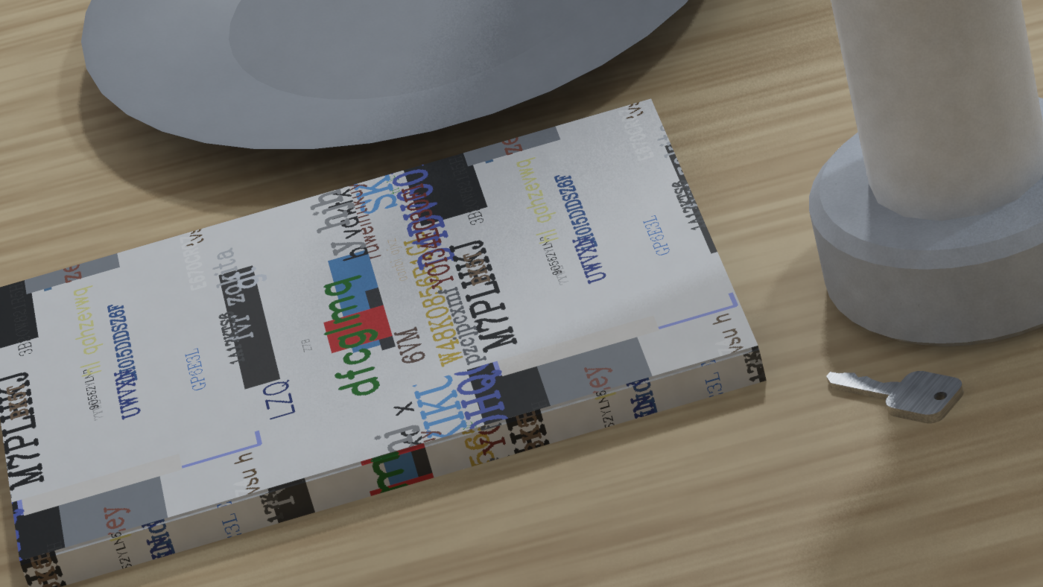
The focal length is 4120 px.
In camera coordinates, the book at 360,344 has a depth of 4.2 ft.
The distance from the camera to point 893,110 comes out to 4.0 ft.
The distance from the book at 360,344 to the key at 907,394 is 0.6 ft.
Judging by eye, the key at 907,394 is 4.0 ft from the camera.
Measured from the camera, point 346,194 is 4.4 ft away.
Point 407,544 lies at roughly 4.0 ft from the camera.
Point 653,202 appears at a camera distance of 4.3 ft.
